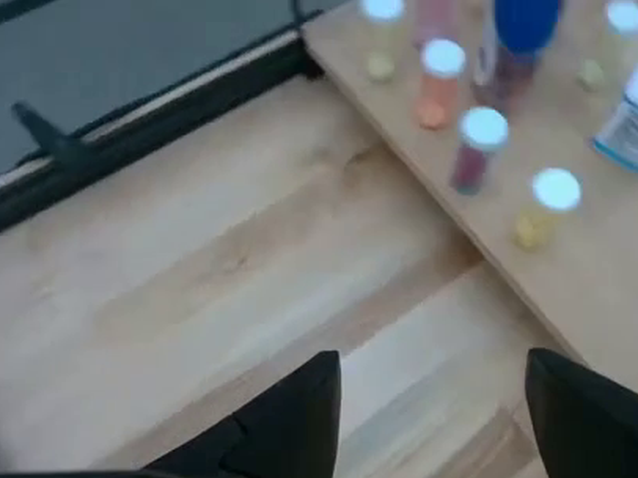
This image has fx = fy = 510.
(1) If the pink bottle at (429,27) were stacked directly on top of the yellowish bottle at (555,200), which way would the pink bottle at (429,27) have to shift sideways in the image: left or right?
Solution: right
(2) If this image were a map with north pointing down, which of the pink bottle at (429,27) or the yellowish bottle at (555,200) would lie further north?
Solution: the yellowish bottle
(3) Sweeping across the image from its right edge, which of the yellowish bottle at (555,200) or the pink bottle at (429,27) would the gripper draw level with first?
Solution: the yellowish bottle
